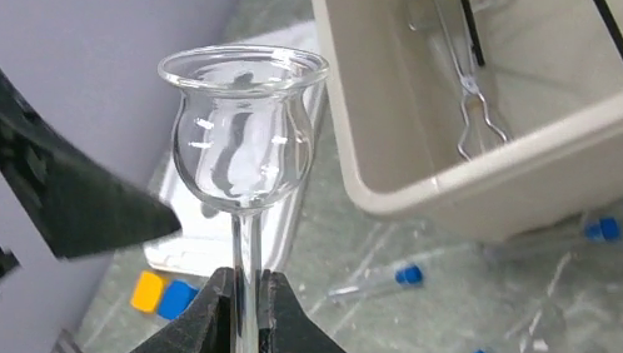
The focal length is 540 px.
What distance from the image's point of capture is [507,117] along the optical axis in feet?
1.41

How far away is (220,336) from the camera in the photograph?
0.330 ft

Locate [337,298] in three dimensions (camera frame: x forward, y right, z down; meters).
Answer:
(0.459, 0.021, 0.104)

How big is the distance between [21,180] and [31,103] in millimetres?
430

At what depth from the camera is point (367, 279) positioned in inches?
17.67

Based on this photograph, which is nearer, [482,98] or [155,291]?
[482,98]

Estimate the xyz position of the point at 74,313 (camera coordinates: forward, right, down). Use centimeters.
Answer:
(68.7, -31.5, 18.1)

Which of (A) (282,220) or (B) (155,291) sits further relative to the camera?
(B) (155,291)

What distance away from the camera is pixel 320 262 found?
19.03 inches

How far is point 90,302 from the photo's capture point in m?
0.69

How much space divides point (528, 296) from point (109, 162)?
0.52 metres

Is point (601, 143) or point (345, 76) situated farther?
point (345, 76)

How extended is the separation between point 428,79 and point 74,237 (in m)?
0.34

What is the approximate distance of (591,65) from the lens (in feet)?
1.34

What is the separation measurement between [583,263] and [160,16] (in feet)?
1.82

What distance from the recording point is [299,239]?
0.51 meters

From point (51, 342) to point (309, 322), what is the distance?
0.69 m

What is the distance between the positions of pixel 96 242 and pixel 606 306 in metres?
0.30

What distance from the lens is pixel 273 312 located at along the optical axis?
106 mm

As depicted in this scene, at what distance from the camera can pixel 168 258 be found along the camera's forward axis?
23.46 inches

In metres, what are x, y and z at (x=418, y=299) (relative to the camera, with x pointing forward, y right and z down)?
(0.415, 0.081, 0.094)

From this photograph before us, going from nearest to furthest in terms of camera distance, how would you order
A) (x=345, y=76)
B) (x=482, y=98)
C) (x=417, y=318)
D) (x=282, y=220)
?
(x=345, y=76) → (x=417, y=318) → (x=482, y=98) → (x=282, y=220)

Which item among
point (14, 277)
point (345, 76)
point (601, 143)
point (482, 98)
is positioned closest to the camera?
point (601, 143)
